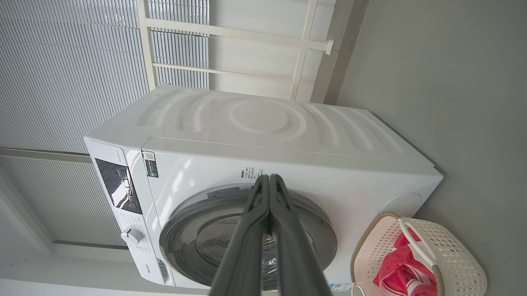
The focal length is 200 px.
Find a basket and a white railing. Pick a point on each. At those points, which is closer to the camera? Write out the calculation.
Basket: at (454, 266), depth: about 32.3 cm
White railing: at (149, 23), depth: about 92.5 cm
Comparison: 32.3 < 92.5
Answer: basket
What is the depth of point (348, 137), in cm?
52.7
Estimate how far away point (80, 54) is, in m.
1.085
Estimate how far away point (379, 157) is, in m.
0.461
